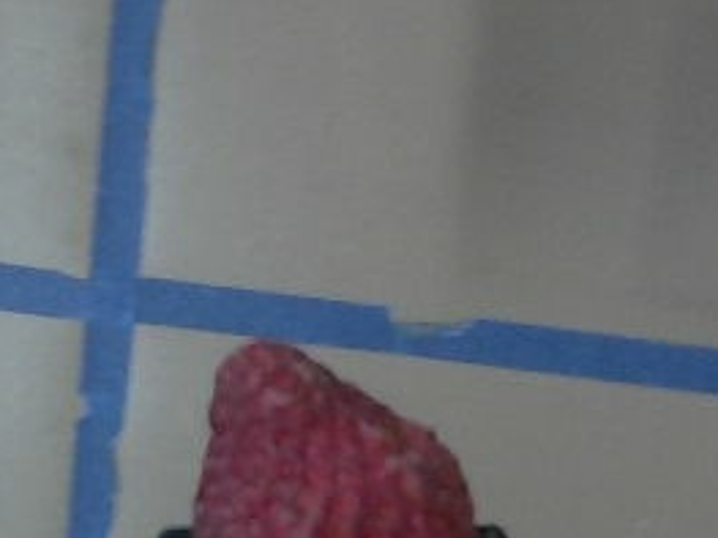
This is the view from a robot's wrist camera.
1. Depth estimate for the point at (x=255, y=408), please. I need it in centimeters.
13.9 cm
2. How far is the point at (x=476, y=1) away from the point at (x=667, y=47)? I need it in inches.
1.4 in
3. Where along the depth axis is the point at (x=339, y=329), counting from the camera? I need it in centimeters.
24.9 cm
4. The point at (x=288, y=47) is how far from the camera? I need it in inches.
9.0 in
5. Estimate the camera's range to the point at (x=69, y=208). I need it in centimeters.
23.8 cm
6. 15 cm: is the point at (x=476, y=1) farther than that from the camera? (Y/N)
Y
